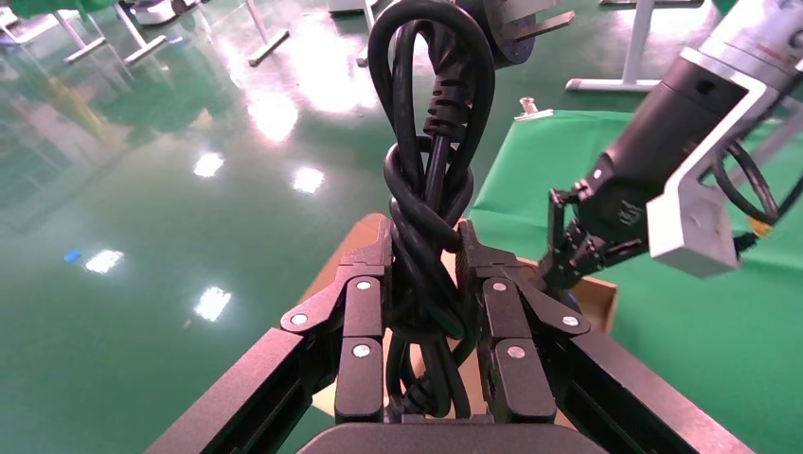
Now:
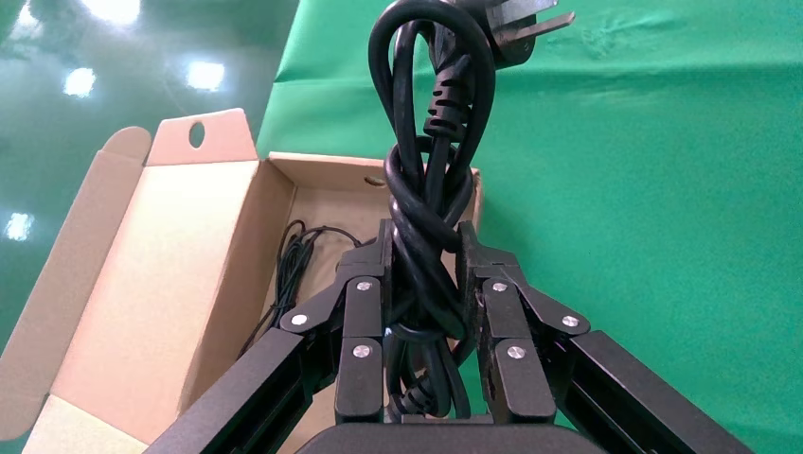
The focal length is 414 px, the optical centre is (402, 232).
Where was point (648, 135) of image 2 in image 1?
[722, 294]
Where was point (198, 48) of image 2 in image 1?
hidden
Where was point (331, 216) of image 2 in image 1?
hidden
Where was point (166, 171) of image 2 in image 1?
hidden
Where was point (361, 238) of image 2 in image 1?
hidden
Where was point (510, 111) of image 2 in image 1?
[630, 259]
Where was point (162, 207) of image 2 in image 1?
hidden
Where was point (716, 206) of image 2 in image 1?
[768, 346]
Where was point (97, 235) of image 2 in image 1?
hidden
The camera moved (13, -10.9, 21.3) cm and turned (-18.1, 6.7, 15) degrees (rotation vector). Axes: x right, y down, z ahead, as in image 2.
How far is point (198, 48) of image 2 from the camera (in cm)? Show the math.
Match in image 1: hidden, so can't triangulate
Estimated depth ≈ 46.7 cm
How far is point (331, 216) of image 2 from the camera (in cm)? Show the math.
Match in image 1: hidden, so can't triangulate
Estimated depth ≈ 35.3 cm
